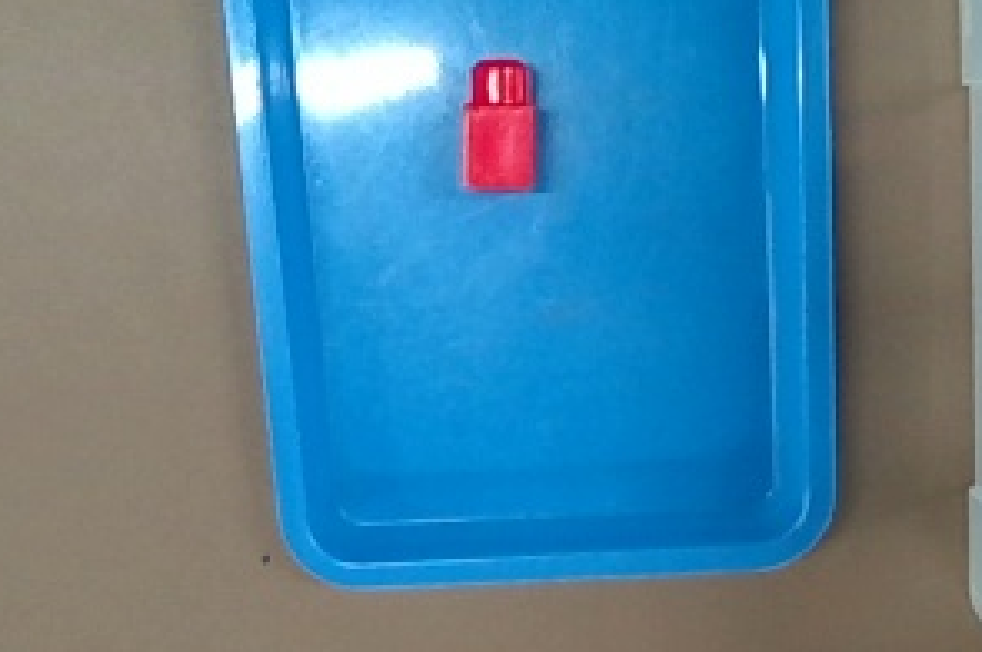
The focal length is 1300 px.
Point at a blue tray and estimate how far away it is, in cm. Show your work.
Location: (564, 377)
Edges: (247, 226), (825, 190)
Apparent size = √((825 − 247)² + (226 − 190)²) = 579 px
True size ≈ 26.5 cm
Depth = focal length × true size / apparent size = 1300 × 26.5 / 579 = 59.5 cm
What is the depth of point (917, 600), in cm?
64.8
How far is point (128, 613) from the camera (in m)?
0.667
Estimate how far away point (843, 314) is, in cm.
61.9
